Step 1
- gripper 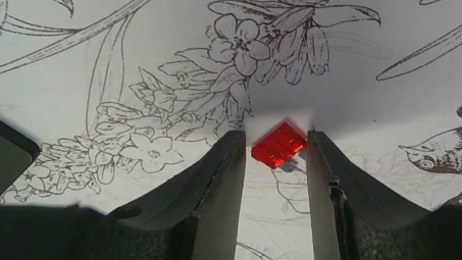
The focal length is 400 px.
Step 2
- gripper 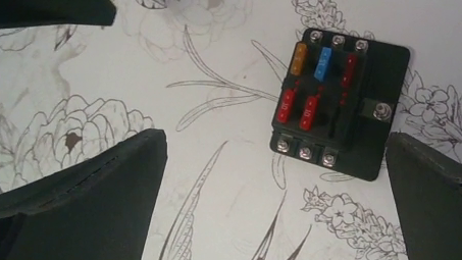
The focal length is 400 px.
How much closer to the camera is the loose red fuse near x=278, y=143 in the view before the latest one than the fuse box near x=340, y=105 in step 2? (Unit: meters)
0.085
